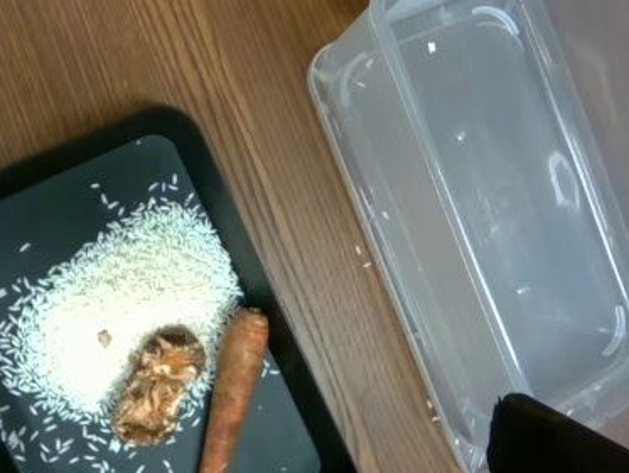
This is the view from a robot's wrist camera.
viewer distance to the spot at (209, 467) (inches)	12.9
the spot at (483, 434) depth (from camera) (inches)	15.9
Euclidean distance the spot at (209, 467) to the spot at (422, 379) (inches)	6.2
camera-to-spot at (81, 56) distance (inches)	12.2
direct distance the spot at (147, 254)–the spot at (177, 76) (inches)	4.4
